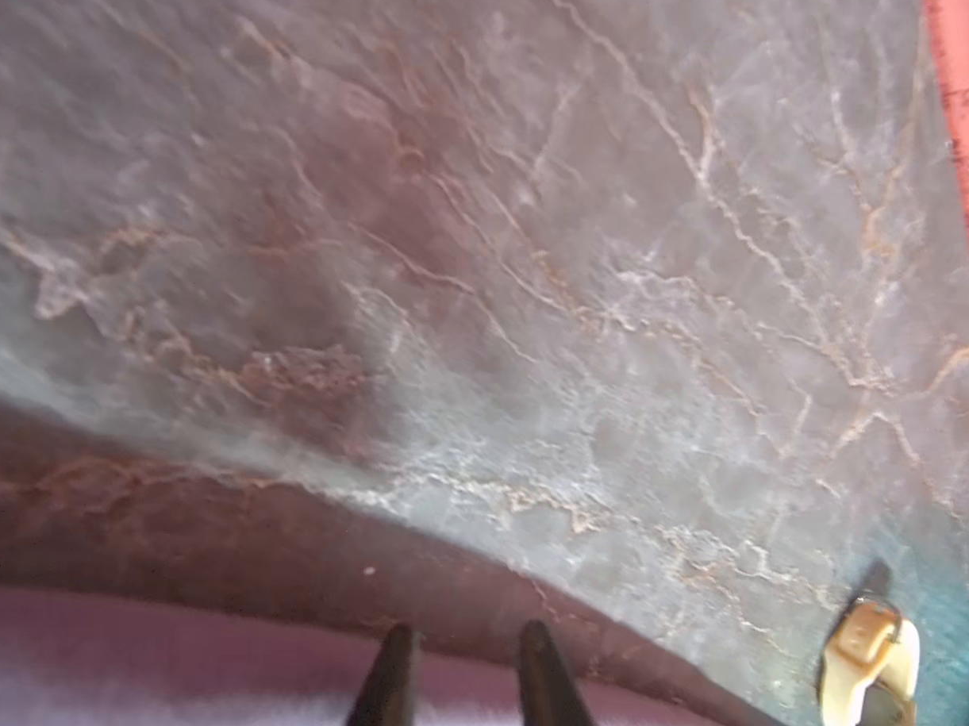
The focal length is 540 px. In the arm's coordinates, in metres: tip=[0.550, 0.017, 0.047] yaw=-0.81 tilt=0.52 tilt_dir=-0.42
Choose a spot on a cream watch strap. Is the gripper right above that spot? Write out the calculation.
Cream watch strap: at (874, 643)
Where the gripper would land: (397, 554)
Offset right in the image ≈ 0.209 m
Offset up in the image ≈ -0.102 m
Image right, in the arm's axes = (cos(yaw), sin(yaw)) = (cos(-0.81), sin(-0.81)) = (0.689, -0.724)
Image up, in the arm's axes = (-sin(yaw), cos(yaw)) = (0.724, 0.689)
Move = offset right × image right + offset up × image up = 0.209 × (0.689, -0.724) + (-0.102) × (0.724, 0.689) = (0.070, -0.222) m
New position = tip + move = (0.550, 0.017) + (0.070, -0.222) = (0.620, -0.205) m
Distance to move = √(0.070² + (-0.222)²) = 0.233 m
Lined up (within 0.02 m)? 0.233 ≥ 0.02, so no
